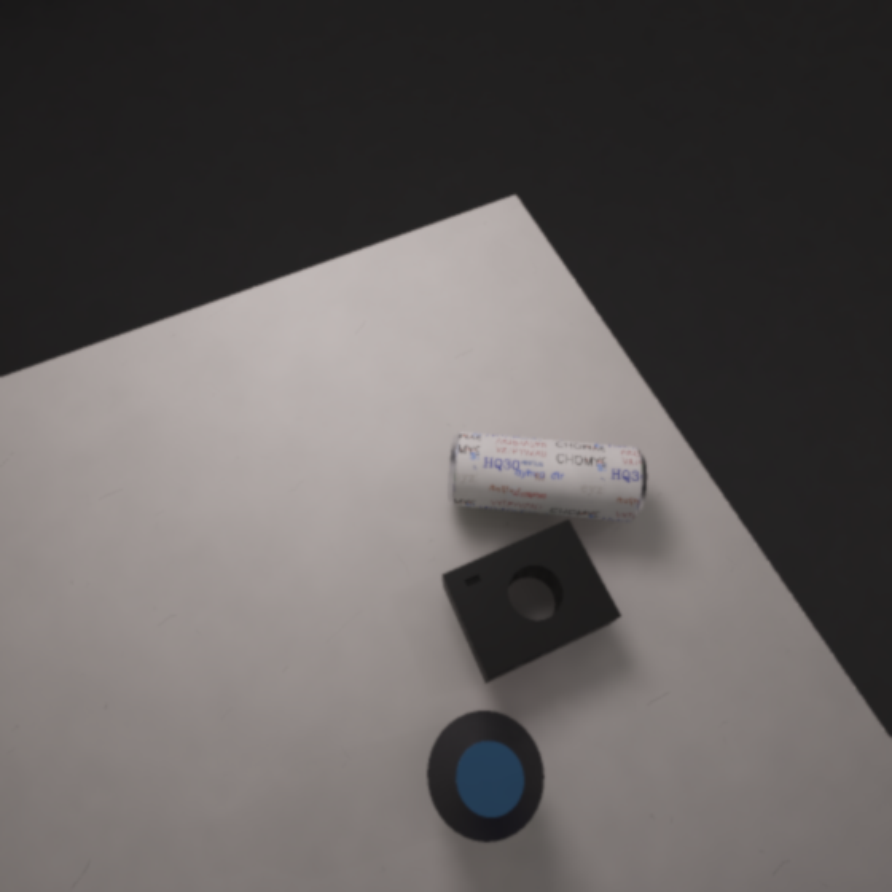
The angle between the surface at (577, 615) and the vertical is 90 degrees.
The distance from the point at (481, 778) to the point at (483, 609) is 131 mm.
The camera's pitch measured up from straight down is 25 degrees.
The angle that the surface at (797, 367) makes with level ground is 0 degrees.
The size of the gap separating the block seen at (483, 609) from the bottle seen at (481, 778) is 20 mm.
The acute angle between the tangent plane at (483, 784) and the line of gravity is 90 degrees.
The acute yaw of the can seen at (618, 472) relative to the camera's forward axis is 83 degrees.
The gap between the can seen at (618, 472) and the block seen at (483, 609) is 6 mm.
